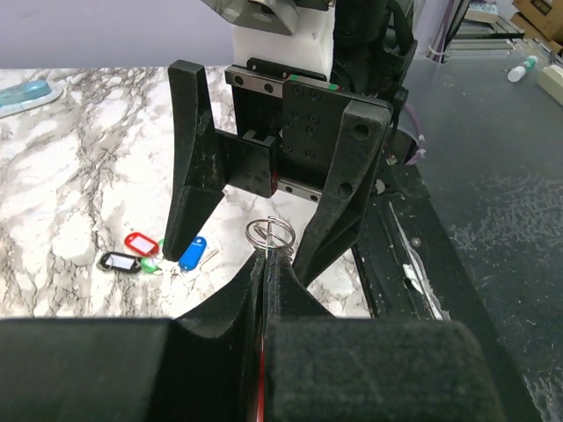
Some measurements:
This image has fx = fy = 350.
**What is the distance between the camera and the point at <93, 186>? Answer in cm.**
46.0

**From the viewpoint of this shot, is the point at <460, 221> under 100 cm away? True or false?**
true

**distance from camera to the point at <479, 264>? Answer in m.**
0.420

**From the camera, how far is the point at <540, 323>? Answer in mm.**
377

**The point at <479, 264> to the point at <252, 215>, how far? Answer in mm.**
288

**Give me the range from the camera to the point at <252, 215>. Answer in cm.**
44.6

